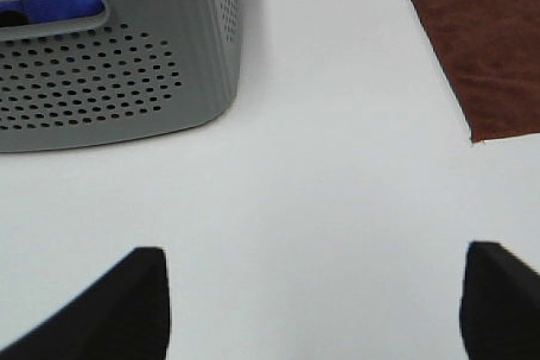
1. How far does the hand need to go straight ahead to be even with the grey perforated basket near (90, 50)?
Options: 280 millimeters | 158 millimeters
280 millimeters
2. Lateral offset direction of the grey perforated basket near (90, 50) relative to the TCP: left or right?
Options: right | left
left
